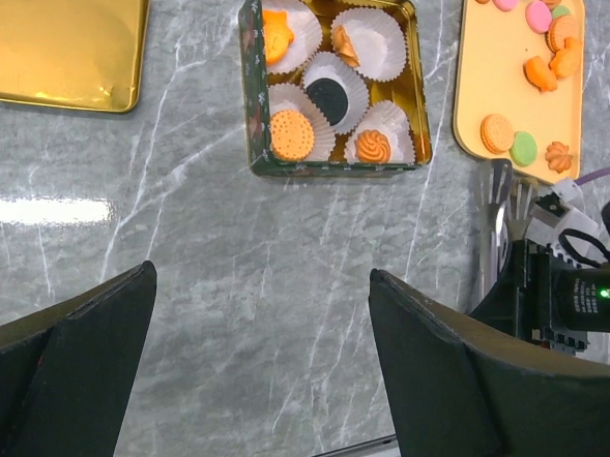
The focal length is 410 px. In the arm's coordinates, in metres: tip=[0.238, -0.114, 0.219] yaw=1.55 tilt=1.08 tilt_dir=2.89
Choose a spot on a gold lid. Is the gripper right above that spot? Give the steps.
Gold lid: pixel (40, 39)
Spot straight below the gripper: (171, 282)
Gap right in the image: about -0.113 m
Gap up in the image: about 0.188 m
Image right, in the arm's axes = (cos(yaw), sin(yaw)) = (cos(1.55), sin(1.55)) = (0.021, 1.000)
Image up, in the arm's axes = (-sin(yaw), cos(yaw)) = (-1.000, 0.021)
Move = gap right * image right + gap up * image up = -0.113 * (0.021, 1.000) + 0.188 * (-1.000, 0.021) = (-0.190, -0.109) m
Target = tip + move = (0.238, -0.114) + (-0.190, -0.109) = (0.048, -0.223) m
Length of the move = sqrt((-0.190)^2 + (-0.109)^2) = 0.219 m
Lined up (within 0.02 m)? 0.219 >= 0.02, so no
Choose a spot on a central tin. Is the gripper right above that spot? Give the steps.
Central tin: pixel (251, 102)
Spot straight below the gripper: (171, 282)
Gap right in the image: about 0.058 m
Gap up in the image: about 0.161 m
Image right, in the arm's axes = (cos(yaw), sin(yaw)) = (cos(1.55), sin(1.55)) = (0.021, 1.000)
Image up, in the arm's axes = (-sin(yaw), cos(yaw)) = (-1.000, 0.021)
Move = gap right * image right + gap up * image up = 0.058 * (0.021, 1.000) + 0.161 * (-1.000, 0.021) = (-0.160, 0.061) m
Target = tip + move = (0.238, -0.114) + (-0.160, 0.061) = (0.078, -0.053) m
Length of the move = sqrt((-0.160)^2 + 0.061^2) = 0.171 m
Lined up (within 0.02 m)? 0.171 >= 0.02, so no
